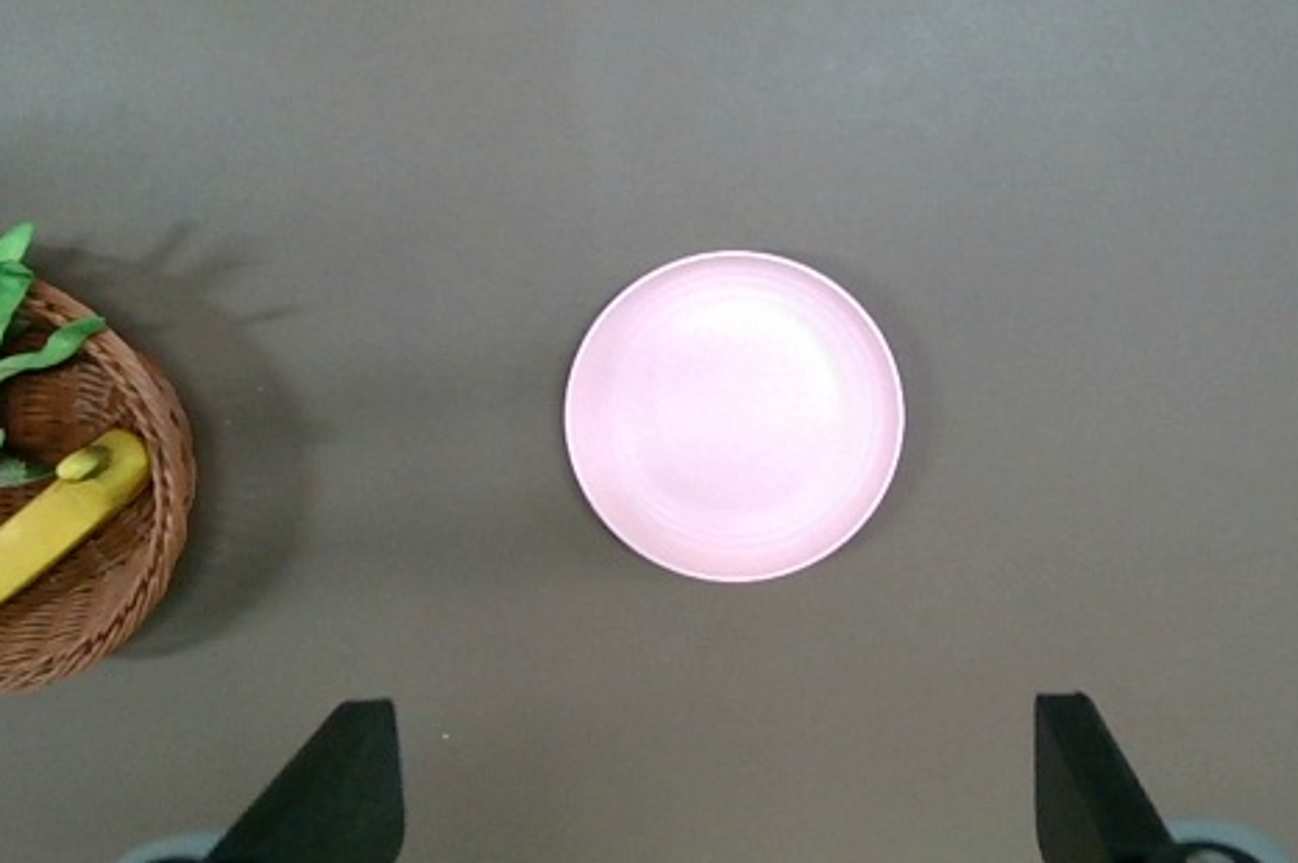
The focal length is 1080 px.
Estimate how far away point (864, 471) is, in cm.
64.4
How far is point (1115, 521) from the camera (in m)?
0.67
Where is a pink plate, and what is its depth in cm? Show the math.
Location: (731, 413)
Endpoints: (614, 298), (853, 536)
Span in pixels = sqrt((853 - 614)^2 + (536 - 298)^2) = 337 px
Real span ≈ 19.9 cm
Depth = focal length * real span / span in pixels = 1080 * 19.9 / 337 = 63.8 cm
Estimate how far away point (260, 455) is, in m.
0.65
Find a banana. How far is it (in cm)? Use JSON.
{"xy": [18, 538], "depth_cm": 59.2}
